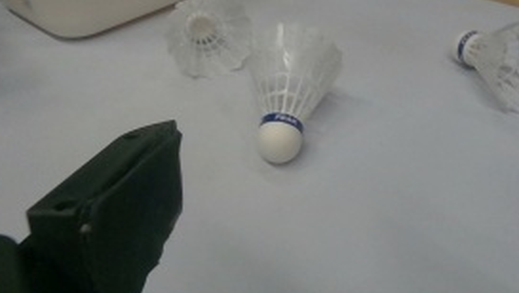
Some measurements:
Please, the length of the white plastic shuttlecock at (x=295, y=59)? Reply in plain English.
About 7.2 centimetres.
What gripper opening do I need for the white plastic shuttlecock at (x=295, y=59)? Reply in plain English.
4.5 centimetres wide.
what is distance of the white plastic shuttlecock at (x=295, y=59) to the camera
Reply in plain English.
About 24.8 centimetres from the camera.
